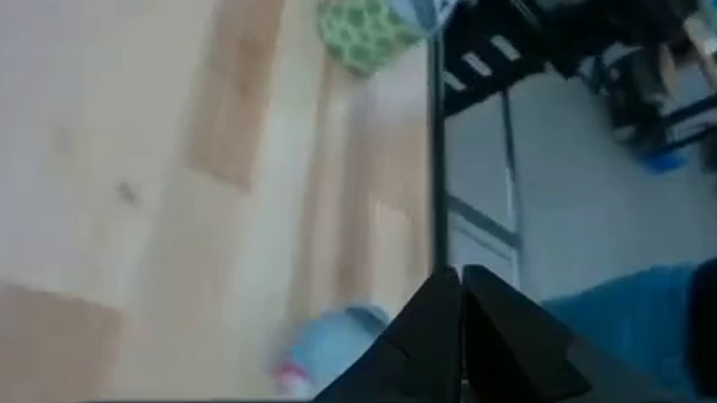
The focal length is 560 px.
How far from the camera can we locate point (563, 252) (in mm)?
2261

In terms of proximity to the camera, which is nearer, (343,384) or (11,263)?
(343,384)

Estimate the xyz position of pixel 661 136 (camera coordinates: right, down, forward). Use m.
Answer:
(1.944, -0.418, 3.389)

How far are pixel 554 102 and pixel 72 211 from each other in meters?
2.86

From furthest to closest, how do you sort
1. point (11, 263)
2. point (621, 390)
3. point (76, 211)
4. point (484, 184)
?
point (484, 184), point (76, 211), point (11, 263), point (621, 390)

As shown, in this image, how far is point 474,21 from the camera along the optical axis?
0.62m

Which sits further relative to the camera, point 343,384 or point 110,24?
point 110,24

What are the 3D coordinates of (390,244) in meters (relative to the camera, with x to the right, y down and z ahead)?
(0.021, 0.027, 0.351)

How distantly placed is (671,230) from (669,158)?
1.562 ft

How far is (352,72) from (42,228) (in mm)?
226

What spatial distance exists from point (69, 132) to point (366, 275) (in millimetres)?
168

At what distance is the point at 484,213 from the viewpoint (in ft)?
6.31

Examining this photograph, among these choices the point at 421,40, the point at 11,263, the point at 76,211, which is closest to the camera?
the point at 11,263

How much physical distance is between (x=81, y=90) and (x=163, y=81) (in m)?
0.04

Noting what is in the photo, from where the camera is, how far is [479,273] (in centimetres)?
10.1

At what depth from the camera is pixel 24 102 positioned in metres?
0.23

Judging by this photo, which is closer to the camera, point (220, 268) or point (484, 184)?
point (220, 268)

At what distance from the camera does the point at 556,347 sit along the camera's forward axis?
0.226ft

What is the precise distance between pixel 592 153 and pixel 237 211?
9.799 feet

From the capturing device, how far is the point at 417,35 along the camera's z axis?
14.21 inches

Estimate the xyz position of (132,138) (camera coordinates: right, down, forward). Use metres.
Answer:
(-0.099, -0.028, 0.255)

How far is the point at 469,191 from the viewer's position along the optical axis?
1.91 metres

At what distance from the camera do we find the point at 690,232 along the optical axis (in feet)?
12.35
